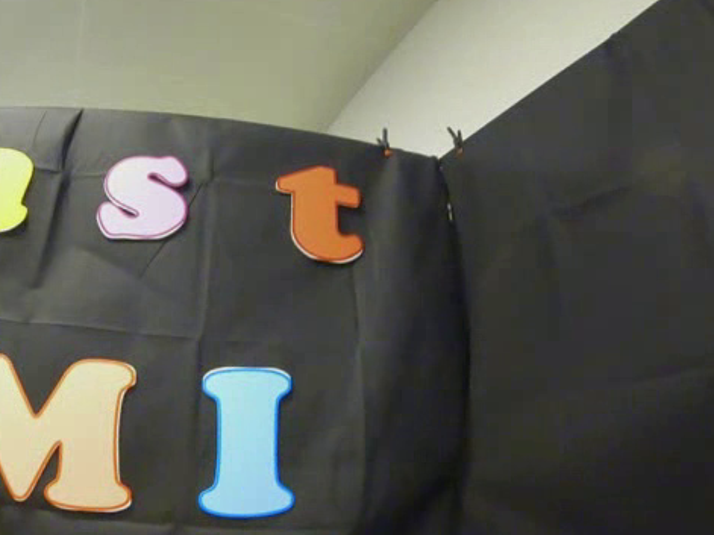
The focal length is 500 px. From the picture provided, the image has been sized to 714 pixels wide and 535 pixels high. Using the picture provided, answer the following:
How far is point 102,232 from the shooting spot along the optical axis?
2.919 ft

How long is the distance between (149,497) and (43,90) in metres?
2.69

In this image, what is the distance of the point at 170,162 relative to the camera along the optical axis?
1026 millimetres

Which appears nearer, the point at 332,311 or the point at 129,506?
the point at 129,506

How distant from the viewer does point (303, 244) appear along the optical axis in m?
1.00

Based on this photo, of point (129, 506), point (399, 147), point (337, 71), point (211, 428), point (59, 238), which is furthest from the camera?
point (337, 71)

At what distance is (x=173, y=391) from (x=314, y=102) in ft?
8.00

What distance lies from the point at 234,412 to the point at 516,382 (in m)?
0.53

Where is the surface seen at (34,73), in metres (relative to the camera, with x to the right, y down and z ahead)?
(-1.595, -1.348, 2.183)

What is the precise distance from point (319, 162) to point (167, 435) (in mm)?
769

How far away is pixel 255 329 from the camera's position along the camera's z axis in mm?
875

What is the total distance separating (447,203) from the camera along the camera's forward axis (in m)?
1.26

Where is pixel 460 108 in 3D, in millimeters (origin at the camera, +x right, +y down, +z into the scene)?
(402, -643, 1695)

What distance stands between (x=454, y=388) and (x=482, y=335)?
0.14m

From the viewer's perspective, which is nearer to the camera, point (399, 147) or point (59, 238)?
point (59, 238)

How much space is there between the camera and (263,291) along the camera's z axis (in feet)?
3.03

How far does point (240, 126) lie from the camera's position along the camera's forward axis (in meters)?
1.17

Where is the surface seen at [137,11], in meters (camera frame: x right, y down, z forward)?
(-0.884, -1.493, 2.009)

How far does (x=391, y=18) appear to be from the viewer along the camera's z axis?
225.3 centimetres

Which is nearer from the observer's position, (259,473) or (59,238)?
(259,473)

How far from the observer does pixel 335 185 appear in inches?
44.52

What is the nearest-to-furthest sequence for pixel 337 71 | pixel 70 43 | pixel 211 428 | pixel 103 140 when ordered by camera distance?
pixel 211 428, pixel 103 140, pixel 70 43, pixel 337 71

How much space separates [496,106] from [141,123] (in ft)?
3.46
